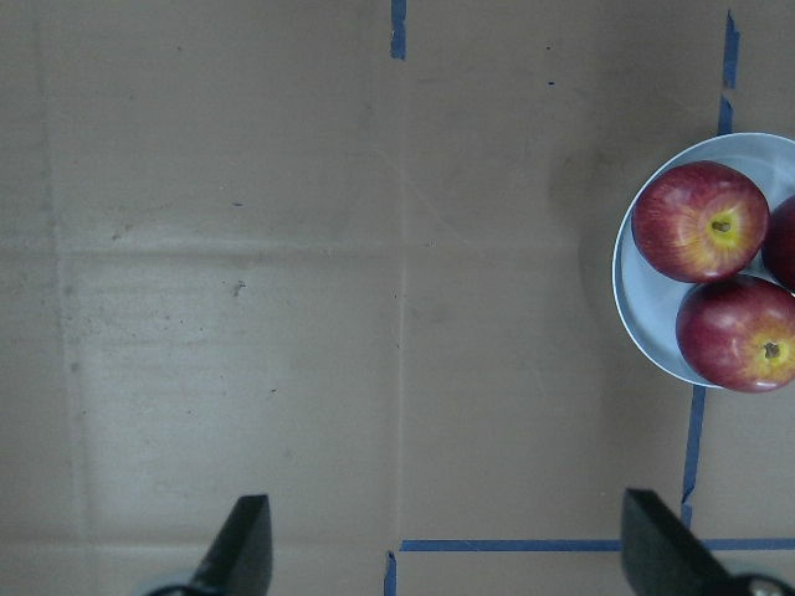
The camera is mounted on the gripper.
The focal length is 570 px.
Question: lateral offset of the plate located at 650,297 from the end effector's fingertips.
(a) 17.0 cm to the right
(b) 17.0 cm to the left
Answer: (a)

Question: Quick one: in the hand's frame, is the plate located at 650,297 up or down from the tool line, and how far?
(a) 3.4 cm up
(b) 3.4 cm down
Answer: (a)

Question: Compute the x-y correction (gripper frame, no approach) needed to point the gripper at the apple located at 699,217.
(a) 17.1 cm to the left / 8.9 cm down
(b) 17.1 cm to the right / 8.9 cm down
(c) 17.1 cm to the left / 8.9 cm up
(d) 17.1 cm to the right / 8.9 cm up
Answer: (d)

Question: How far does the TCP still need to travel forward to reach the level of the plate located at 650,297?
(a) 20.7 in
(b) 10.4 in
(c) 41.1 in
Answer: (b)

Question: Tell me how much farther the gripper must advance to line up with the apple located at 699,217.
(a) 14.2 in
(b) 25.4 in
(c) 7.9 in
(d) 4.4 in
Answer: (c)

